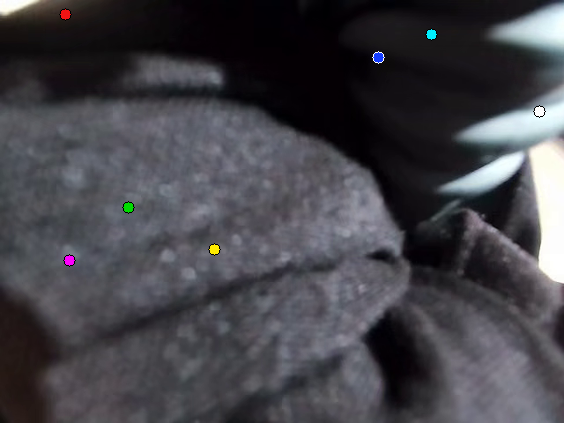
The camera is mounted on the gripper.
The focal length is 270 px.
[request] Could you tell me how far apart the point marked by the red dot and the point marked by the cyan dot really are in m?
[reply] I'd say 0.104 m.
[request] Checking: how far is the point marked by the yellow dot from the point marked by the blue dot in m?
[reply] They're about 0.056 m apart.
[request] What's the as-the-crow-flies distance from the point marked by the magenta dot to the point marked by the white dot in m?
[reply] About 0.124 m, straight-line.
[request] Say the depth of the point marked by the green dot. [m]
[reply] Roughly 0.066 m from the viewpoint.
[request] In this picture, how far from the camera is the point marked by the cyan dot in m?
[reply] About 0.053 m.
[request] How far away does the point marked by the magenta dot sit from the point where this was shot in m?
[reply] Depth: 0.061 m.
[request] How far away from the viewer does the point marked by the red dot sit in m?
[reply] Somewhere near 0.082 m.
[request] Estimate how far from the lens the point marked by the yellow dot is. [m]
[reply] Around 0.063 m.
